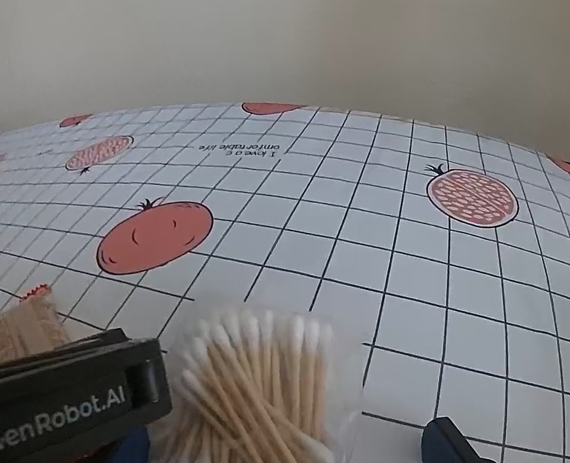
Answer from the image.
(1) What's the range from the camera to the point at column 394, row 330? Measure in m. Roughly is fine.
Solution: Depth: 0.14 m.
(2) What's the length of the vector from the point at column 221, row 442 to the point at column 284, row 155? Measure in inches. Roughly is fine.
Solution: Somewhere around 8 in.
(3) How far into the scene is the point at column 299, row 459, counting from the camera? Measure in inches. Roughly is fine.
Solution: The depth is 3 in.
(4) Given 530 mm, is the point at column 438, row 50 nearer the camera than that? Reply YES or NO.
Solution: YES
